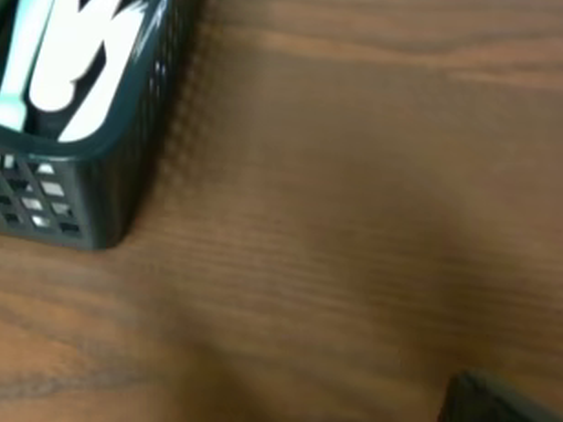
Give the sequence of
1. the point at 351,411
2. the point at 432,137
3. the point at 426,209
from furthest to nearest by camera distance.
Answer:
the point at 432,137, the point at 426,209, the point at 351,411

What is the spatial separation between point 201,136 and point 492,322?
5.68 inches

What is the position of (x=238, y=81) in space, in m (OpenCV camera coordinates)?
(-0.023, -0.067, 0.305)

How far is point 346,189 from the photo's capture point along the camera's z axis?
0.895 feet

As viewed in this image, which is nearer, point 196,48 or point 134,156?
point 134,156

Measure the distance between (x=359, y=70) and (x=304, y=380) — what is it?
6.52 inches

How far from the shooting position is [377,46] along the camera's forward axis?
0.328 meters

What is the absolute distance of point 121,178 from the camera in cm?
21.4

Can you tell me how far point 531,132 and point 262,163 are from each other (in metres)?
0.126

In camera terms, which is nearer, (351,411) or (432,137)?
(351,411)

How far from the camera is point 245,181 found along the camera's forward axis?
10.62 inches

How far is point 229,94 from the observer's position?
299 mm

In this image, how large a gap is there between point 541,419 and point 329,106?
0.229 m

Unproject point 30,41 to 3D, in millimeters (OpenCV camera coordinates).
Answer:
(-136, -93, 300)

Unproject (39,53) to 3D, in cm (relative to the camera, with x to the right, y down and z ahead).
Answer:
(-13.0, -8.5, 30.0)

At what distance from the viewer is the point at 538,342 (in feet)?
0.794

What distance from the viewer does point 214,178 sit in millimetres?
269

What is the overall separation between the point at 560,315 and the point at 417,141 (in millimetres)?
93

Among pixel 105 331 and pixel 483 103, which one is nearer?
pixel 105 331

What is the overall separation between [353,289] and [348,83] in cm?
11.5

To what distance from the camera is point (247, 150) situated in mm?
279

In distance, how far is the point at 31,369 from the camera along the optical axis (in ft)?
0.695

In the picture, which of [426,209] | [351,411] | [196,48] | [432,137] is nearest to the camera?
[351,411]
